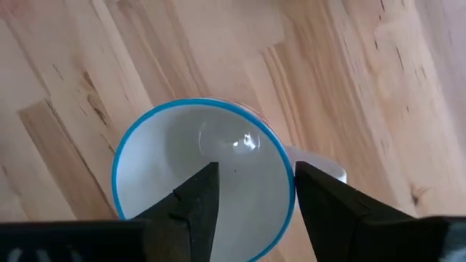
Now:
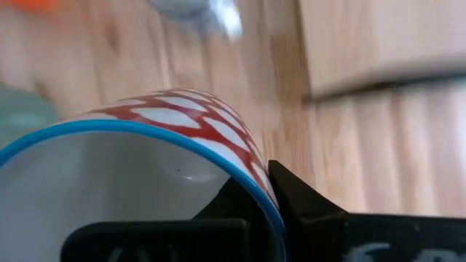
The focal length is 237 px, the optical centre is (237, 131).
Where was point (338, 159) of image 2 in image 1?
[391, 59]
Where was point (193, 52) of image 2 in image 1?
out of view
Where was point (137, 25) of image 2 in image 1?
out of view
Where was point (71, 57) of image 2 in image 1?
out of view
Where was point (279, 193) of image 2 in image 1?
on the gripper
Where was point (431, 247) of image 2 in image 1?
on the gripper
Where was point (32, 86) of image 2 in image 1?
out of view
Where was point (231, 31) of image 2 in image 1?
out of view
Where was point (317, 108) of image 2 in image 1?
out of view
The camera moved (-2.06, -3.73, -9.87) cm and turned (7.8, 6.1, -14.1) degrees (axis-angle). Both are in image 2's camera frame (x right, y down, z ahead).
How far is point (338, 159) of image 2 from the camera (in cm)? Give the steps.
In image 1: (391, 59)
Lens distortion: small
Without the rotation = (391, 59) rotated by (-7.8, -6.1, 14.1) degrees = (363, 129)
Shift in y = 129 − 159 = -30 px
Pixels from centre = 129 − 131 = -2 px
Depth = (focal length × move down − pixels from centre × move ahead) / shift = (237 × (-3.73) − (-2) × (-9.87)) / (-30) = (-884.01 − 19.74) / (-30) = -903.75 / (-30) = 30.1 cm
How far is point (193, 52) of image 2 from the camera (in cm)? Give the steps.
In image 1: out of view, so can't triangulate
Estimated depth ≈ 30.0 cm
